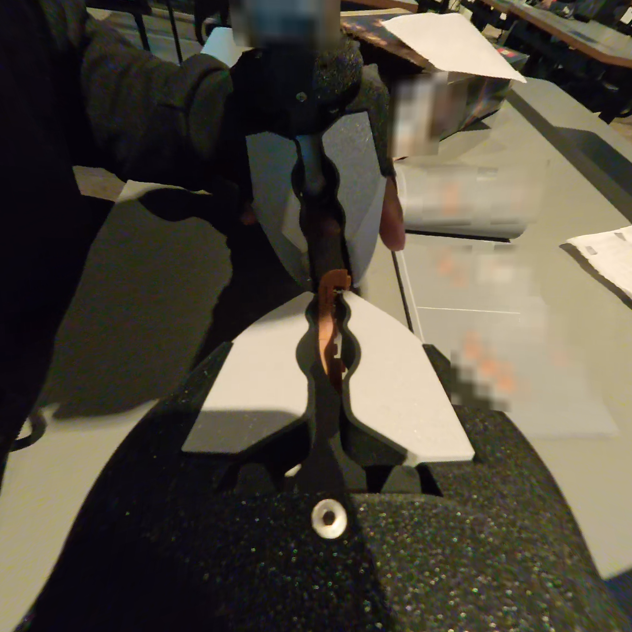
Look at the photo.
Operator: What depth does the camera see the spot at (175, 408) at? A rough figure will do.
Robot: ~7 cm
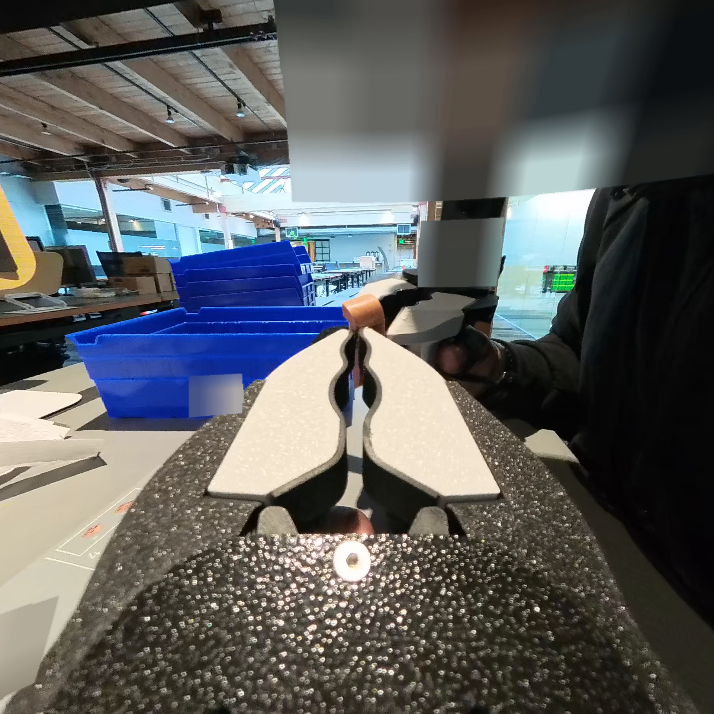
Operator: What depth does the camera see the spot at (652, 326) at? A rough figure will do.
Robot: ~20 cm
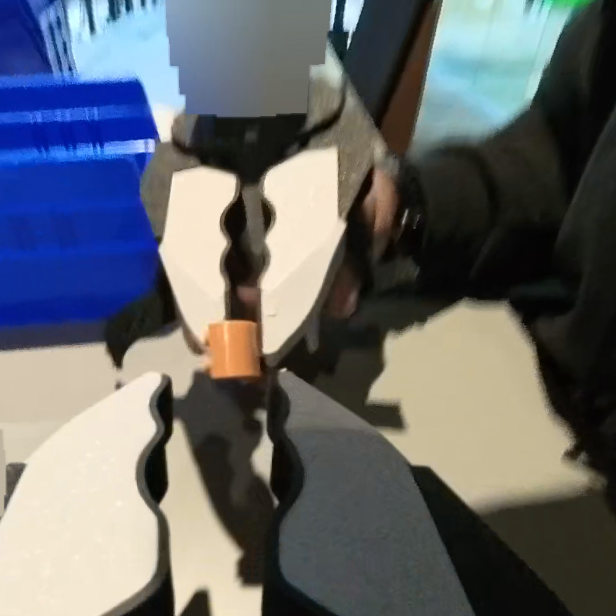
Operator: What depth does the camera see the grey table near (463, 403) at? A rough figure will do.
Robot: ~28 cm
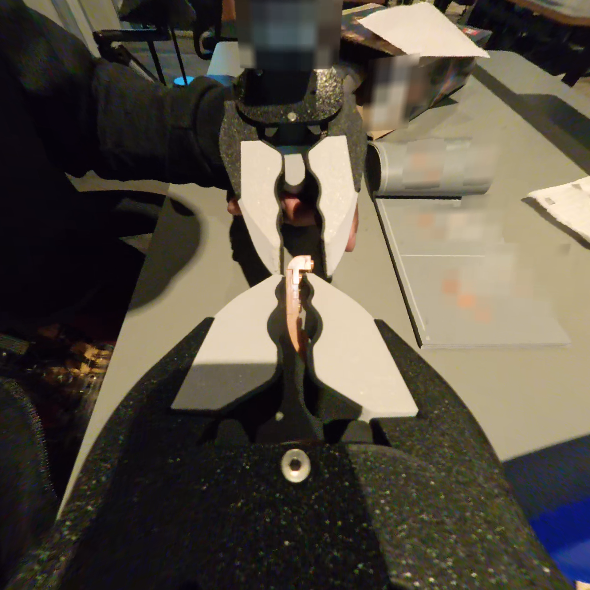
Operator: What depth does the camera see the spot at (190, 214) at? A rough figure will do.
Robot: ~27 cm
